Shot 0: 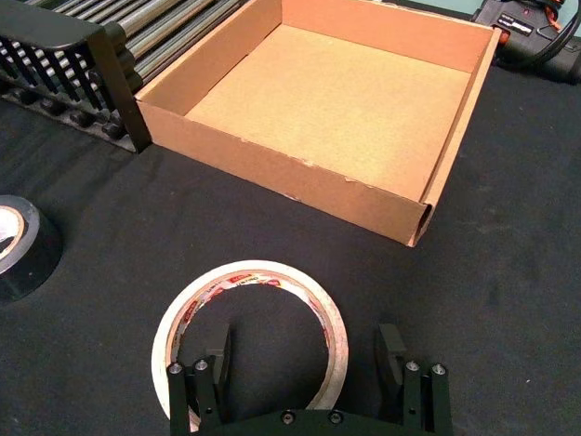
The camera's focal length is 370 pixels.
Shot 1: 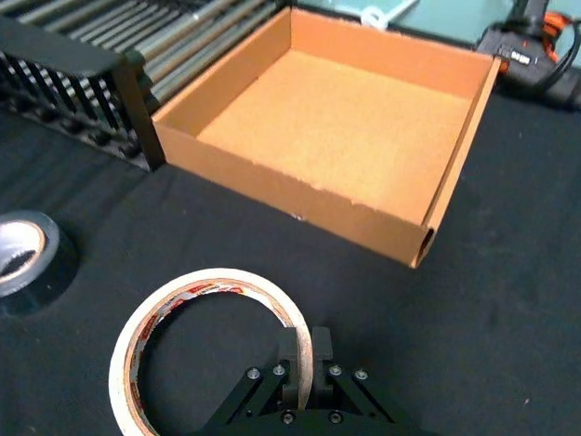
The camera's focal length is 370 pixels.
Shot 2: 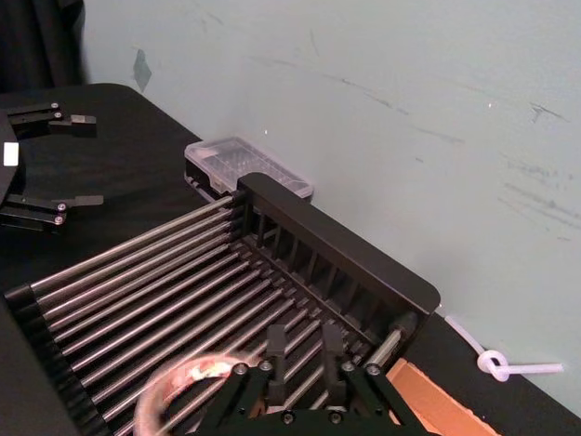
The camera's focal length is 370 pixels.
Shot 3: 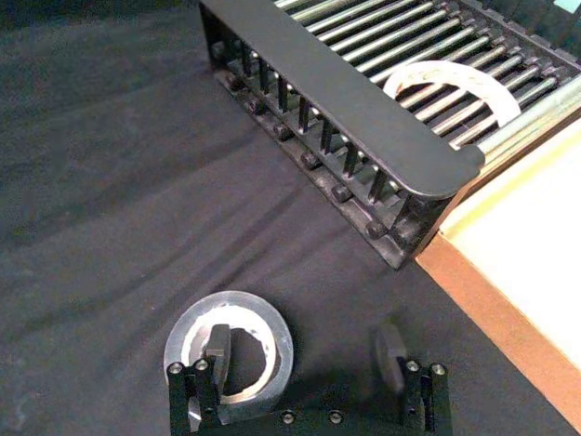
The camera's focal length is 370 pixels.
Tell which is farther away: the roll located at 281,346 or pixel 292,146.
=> pixel 292,146
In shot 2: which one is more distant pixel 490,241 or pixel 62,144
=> pixel 62,144
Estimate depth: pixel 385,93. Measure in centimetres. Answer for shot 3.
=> around 16.6 cm
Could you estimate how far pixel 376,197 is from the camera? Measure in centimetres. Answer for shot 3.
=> around 21.1 cm
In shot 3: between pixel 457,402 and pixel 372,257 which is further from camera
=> pixel 372,257
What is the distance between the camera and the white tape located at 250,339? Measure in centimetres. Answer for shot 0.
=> around 18.4 cm
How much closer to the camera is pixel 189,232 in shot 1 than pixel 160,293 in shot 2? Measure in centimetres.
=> 10.2 cm
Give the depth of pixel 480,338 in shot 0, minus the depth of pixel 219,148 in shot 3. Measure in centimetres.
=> -8.2 cm
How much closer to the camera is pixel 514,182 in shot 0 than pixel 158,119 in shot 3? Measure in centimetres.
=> 3.7 cm
